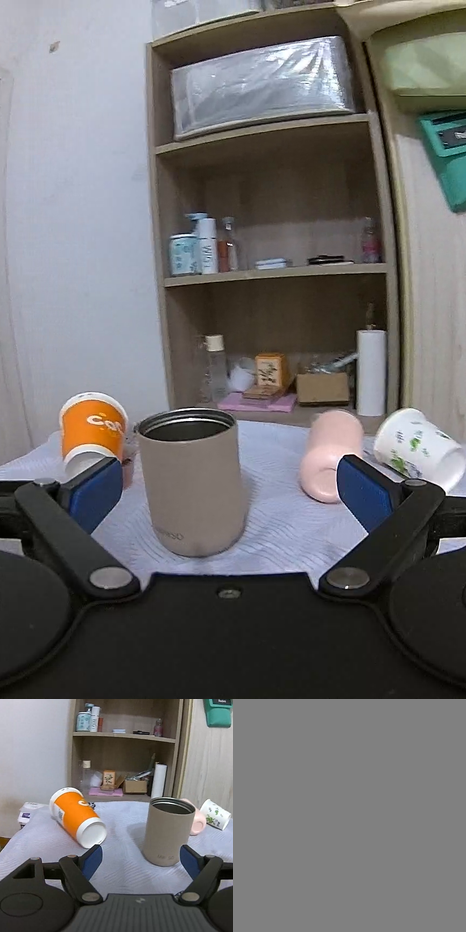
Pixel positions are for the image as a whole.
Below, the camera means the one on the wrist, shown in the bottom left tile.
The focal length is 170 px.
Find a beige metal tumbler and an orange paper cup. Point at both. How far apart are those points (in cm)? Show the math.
Beige metal tumbler: pixel (168, 830), depth ≈ 24.8 cm
Orange paper cup: pixel (77, 816), depth ≈ 29.2 cm
Difference across the image ≈ 15.6 cm
Depth difference = 29.2 − 24.8 = 4.4 cm
Straight-line distance = √(difference across the image² + depth difference²) = √(15.6² + 4.4²) = 16.2 cm
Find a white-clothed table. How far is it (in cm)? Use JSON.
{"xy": [124, 868], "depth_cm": 26.2}
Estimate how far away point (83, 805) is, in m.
0.32
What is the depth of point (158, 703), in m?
0.87
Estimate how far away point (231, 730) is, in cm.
66.1
